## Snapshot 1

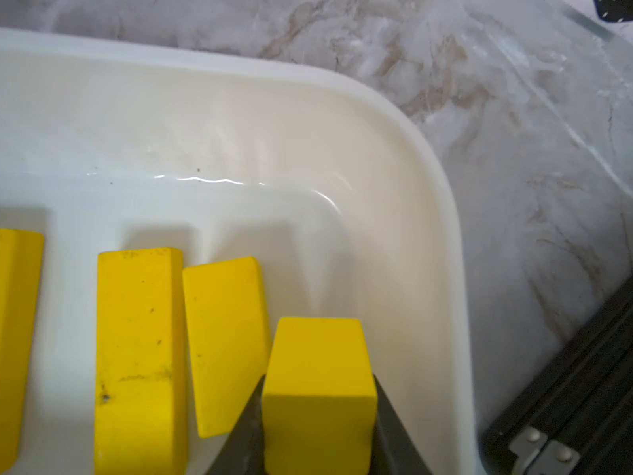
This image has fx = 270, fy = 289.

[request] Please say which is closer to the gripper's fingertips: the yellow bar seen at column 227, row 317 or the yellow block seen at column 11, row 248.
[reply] The yellow bar
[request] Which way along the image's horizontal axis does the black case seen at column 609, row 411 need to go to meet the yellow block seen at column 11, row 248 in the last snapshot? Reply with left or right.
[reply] Left
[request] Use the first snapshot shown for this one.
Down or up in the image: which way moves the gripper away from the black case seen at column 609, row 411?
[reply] Up
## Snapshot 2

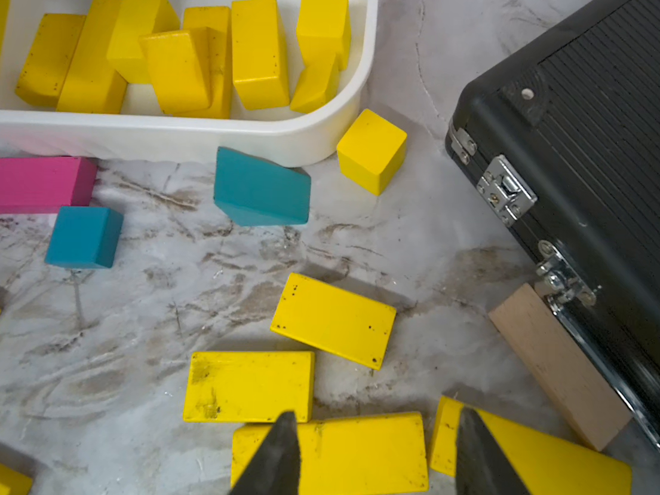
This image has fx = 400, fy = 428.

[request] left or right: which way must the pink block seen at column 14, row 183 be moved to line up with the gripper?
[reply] Right
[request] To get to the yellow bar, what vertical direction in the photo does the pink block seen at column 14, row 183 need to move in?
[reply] Down
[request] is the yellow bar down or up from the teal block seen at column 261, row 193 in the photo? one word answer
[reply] Down
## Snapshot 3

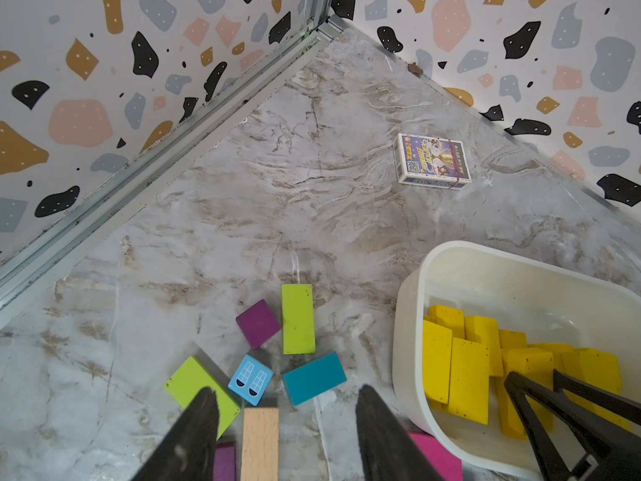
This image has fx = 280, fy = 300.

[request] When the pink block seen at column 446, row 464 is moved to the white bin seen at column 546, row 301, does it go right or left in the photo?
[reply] Right
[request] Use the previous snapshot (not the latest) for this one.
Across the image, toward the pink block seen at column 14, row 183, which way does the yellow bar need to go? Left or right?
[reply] Left
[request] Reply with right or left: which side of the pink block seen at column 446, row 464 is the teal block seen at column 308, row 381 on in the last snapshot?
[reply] Left
